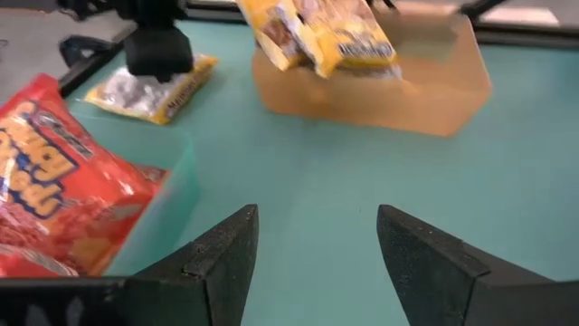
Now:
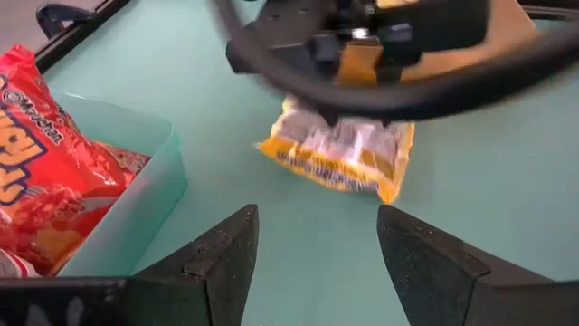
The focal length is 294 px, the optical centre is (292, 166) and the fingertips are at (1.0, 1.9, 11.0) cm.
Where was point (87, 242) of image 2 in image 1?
[121, 249]
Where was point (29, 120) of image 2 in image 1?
[61, 139]
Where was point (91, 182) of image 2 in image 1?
[121, 193]
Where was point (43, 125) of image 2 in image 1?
[74, 143]
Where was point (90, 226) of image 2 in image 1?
[122, 234]
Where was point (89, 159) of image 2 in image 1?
[117, 172]
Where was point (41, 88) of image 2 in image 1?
[67, 111]
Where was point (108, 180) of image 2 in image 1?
[135, 191]
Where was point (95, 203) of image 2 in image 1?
[125, 211]
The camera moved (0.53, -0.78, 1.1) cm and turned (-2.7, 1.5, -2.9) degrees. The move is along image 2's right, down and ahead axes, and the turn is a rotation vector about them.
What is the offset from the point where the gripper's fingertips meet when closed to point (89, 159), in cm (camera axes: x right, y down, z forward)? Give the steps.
Same point in image 1: (117, 172)
Lens distortion: small, but the point shifts too little to triangulate reliably
Depth by eye ≈ 20.8 cm
Right of the camera ≈ -14.5 cm
Down from the camera ≈ -0.4 cm
From the fingertips = (right, down, depth) − fingertips = (-14.5, -0.4, 20.8) − (1.0, 1.9, 11.0) = (-15.5, -2.3, 9.8) cm
If I closed now, would that point be between the fingertips? no
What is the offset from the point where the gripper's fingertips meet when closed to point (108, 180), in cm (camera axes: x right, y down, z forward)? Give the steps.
Same point in image 1: (135, 191)
Lens distortion: small
Without the rotation = (135, 191) rotated by (2.7, -1.5, 2.9) degrees = (125, 169)
Parallax in x = 125 − 108 = 17 px
Pixels from centre = 125 − 292 = -167 px
Depth = (focal length × move right − pixels from centre × move ahead) / parallax = (294 × 0.53 − (-167) × 1.1) / 17 = (155.82 − (-183.7)) / 17 = 339.52 / 17 = 20.0 cm
Right of the camera = (x − centre x) × depth / focal length = (108 − 292) × 20.0 / 294 = -12.5 cm
Down from the camera = (y − centre y) × depth / focal length = (180 − 166) × 20.0 / 294 = 1.0 cm
From the fingertips = (right, down, depth) − fingertips = (-12.5, 1.0, 20.0) − (1.0, 1.9, 11.0) = (-13.5, -0.9, 9.0) cm
If I closed now, would that point be between the fingertips? no
